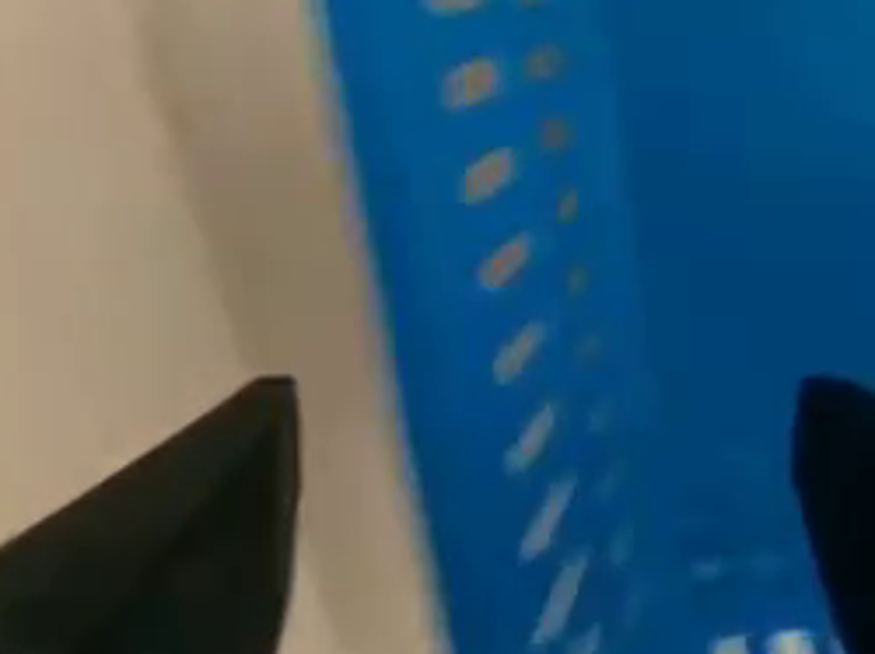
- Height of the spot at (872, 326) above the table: 0.0 centimetres.
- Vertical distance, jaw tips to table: 2.3 centimetres.
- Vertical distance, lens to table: 12.8 centimetres.
